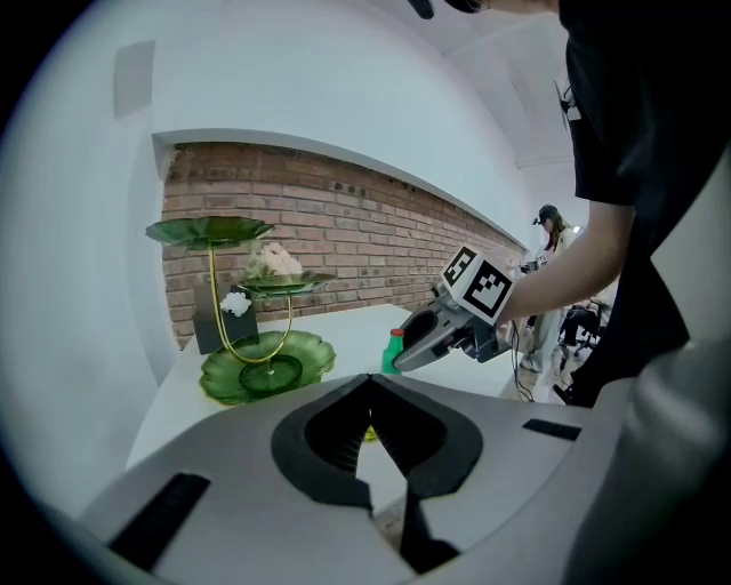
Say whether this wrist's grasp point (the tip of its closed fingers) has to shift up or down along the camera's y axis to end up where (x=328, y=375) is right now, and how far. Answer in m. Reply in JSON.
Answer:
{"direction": "down", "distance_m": 0.113}

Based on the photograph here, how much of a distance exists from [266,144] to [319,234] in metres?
0.447

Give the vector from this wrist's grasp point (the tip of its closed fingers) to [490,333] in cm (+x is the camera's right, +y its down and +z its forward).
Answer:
(14.8, -0.2, 7.7)

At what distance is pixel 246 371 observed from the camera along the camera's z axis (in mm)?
276

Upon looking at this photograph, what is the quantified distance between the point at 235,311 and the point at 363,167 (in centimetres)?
84.7

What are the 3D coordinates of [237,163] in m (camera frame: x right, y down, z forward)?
(-0.494, -0.489, 0.475)

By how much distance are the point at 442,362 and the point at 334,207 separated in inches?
28.98

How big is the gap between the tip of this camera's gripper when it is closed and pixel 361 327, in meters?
0.457

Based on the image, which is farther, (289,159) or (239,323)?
(289,159)

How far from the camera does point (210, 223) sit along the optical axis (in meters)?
0.122

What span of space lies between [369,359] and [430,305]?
0.644 feet

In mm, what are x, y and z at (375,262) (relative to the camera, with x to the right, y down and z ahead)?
(46, -159, 908)

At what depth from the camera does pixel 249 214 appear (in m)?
0.553

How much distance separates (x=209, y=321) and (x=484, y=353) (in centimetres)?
56.3

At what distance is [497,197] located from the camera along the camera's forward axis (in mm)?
1473

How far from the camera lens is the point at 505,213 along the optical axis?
167.0cm

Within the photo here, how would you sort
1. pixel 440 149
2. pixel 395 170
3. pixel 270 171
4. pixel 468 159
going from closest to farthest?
1. pixel 270 171
2. pixel 395 170
3. pixel 440 149
4. pixel 468 159

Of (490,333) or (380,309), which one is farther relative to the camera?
(380,309)

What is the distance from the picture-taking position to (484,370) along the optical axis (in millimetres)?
319

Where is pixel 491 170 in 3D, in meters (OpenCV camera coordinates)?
(1.301, -1.264, 1.343)

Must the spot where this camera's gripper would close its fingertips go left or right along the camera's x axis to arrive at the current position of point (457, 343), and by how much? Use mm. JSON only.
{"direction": "right", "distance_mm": 116}

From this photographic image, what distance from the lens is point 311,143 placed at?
1.686 ft

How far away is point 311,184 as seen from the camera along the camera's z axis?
0.655 meters

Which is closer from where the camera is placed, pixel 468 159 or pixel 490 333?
pixel 490 333

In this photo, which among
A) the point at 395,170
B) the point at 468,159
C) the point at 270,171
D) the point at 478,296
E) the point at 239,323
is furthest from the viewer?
the point at 468,159

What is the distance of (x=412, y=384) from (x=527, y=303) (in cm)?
21.8

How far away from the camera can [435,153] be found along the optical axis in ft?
2.788
